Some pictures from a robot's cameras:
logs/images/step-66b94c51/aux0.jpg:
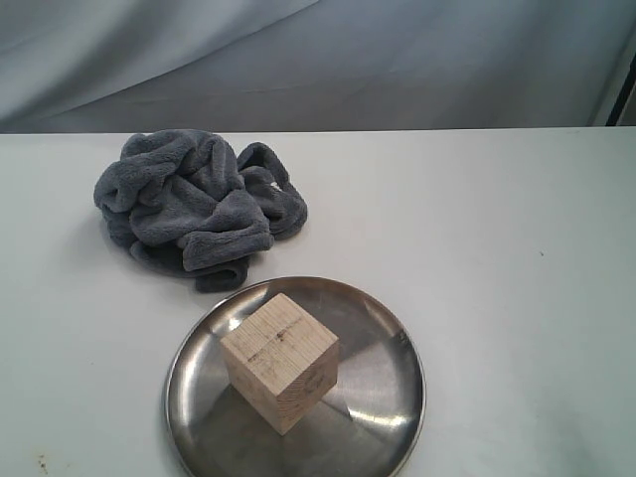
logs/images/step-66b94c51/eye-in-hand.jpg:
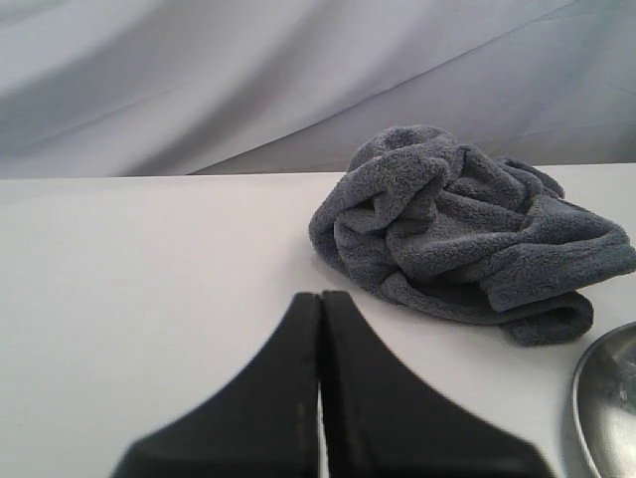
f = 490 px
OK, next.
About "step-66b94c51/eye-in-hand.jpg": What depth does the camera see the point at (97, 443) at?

320 millimeters.

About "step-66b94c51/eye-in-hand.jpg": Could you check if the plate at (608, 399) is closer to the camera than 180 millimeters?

No.

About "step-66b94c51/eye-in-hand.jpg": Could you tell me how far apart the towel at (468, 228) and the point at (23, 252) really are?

464 millimeters.

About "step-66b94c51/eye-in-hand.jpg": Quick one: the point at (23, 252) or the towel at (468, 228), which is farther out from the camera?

The point at (23, 252).

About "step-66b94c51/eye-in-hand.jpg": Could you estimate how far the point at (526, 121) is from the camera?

1146 millimeters.

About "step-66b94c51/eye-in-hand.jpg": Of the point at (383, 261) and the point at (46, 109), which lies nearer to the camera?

The point at (383, 261).

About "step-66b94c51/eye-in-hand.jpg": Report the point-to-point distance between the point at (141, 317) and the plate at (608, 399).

361 millimeters.

